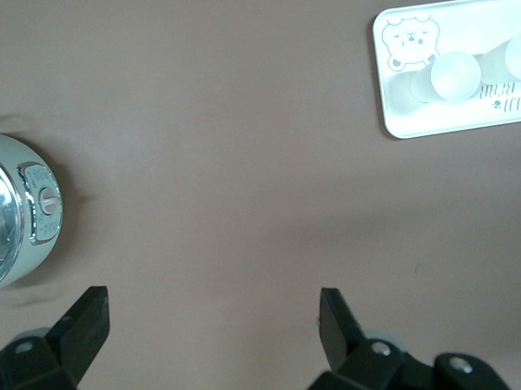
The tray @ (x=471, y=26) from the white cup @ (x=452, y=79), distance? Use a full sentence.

The straight-line distance between the tray @ (x=471, y=26) and the white cup @ (x=452, y=79) is 0.165m.

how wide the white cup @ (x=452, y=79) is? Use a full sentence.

The white cup @ (x=452, y=79) measures 0.068m across.

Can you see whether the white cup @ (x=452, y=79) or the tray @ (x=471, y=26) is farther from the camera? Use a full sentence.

Of the pair the white cup @ (x=452, y=79) and the tray @ (x=471, y=26), the one farther out is the tray.

